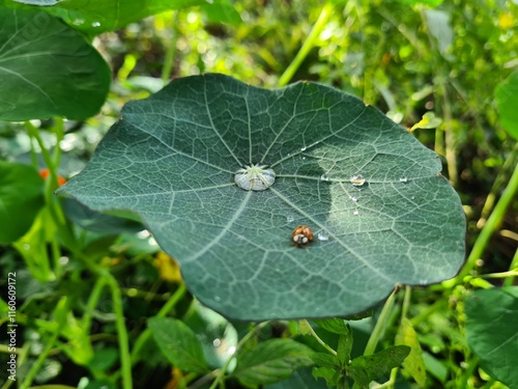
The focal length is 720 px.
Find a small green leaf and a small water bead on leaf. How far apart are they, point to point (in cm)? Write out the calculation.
Small green leaf: at (178, 343), depth ≈ 21.1 cm
Small water bead on leaf: at (255, 177), depth ≈ 20.5 cm
Offset across the image ≈ 5.4 cm
Depth offset = 21.1 - 20.5 = 0.6 cm
Total distance = sqrt(offset across the image^2 + depth offset^2) = sqrt(5.4^2 + 0.6^2) = 5.4 cm
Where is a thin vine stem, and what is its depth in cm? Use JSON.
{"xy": [380, 325], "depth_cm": 20.3}
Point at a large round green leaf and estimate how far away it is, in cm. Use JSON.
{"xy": [306, 190], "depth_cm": 20.1}
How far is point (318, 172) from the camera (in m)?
0.205
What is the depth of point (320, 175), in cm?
20.4
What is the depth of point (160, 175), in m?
0.196
